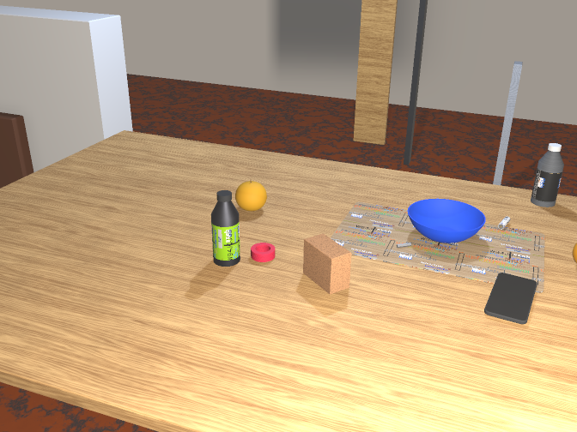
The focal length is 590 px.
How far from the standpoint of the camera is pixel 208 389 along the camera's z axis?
90.7 cm

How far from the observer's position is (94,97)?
2.566 meters

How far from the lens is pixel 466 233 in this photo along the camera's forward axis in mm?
1271

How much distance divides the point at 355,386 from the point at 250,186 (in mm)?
652

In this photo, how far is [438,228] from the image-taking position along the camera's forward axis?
4.544 feet

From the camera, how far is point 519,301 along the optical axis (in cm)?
110.7

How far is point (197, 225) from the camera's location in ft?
4.605

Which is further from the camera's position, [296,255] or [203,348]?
[296,255]

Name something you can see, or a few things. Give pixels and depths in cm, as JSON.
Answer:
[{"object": "box", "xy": [326, 263], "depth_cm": 112.5}, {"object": "phone", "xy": [511, 298], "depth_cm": 111.4}, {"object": "bottle", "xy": [225, 231], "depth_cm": 119.7}]

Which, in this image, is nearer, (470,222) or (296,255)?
(296,255)

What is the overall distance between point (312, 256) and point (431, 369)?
327 millimetres

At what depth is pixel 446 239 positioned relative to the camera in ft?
4.223

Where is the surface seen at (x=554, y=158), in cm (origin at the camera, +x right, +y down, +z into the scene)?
(66.6, -14.5, 146.8)

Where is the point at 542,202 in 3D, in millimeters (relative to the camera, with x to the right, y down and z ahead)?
(655, -34, 1513)

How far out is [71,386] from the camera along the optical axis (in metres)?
0.913

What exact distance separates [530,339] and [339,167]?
85.7 centimetres

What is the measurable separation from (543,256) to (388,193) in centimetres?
44.7

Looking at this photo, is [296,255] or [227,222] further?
[296,255]
